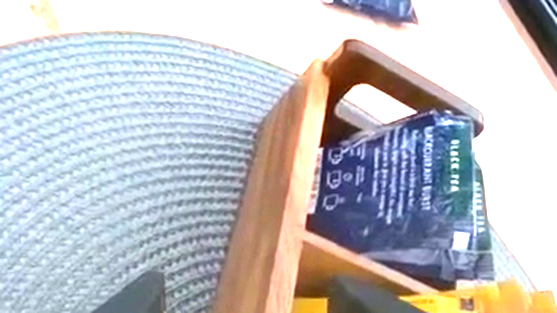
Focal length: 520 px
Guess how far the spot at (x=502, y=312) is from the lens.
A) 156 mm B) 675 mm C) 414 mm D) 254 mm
A
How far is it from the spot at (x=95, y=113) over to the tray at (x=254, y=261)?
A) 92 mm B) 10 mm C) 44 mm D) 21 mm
A
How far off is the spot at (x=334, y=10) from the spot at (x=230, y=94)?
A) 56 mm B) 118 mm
B
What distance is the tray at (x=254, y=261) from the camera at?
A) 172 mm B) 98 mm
A
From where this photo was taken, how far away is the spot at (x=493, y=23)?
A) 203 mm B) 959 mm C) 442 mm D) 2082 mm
C
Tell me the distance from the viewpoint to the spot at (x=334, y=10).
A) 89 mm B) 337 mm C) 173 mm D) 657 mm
B
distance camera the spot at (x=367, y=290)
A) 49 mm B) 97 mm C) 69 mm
B
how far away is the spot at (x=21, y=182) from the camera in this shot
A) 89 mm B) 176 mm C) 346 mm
B
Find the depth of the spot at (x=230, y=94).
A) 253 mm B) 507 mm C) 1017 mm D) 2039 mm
A
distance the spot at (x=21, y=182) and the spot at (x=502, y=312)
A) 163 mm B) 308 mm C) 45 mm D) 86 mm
A
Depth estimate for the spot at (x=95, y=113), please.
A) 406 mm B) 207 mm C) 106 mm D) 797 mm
B
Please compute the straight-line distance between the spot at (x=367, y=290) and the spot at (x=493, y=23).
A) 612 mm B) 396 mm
B
